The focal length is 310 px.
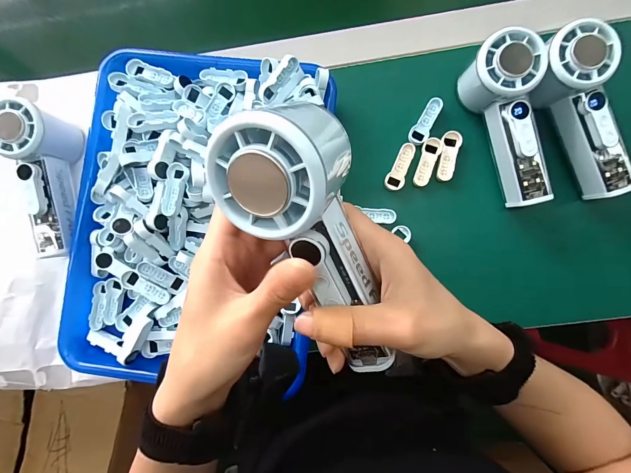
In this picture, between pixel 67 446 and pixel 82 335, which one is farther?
pixel 67 446

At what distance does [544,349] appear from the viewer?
2.523 ft

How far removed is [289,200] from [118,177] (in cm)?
26.5

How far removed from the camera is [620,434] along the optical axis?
224 mm

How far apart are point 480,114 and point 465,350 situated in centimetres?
24.7

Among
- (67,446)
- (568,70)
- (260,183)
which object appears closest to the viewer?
(260,183)

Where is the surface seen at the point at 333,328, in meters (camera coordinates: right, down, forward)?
(0.009, 0.045, 0.153)

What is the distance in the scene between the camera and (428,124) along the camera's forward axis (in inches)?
12.82

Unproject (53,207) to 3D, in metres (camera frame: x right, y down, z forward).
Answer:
(-0.263, -0.029, 0.316)

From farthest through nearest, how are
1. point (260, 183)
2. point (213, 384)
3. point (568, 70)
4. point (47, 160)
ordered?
point (47, 160)
point (568, 70)
point (213, 384)
point (260, 183)

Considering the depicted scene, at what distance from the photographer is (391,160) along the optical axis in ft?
1.079

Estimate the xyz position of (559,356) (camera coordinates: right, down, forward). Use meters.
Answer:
(0.580, 0.287, 0.749)

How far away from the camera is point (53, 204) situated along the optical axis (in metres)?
0.316

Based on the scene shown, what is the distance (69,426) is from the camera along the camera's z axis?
1.788 ft

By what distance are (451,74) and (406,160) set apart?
0.102 meters

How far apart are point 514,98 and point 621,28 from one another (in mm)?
374

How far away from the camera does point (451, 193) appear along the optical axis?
1.059 feet

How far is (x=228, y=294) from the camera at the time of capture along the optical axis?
0.168 meters

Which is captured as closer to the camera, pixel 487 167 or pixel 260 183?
pixel 260 183

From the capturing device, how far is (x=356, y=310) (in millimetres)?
157

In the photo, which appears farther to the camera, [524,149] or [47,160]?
[47,160]

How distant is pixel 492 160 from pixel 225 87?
277 millimetres

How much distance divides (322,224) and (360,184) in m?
0.188
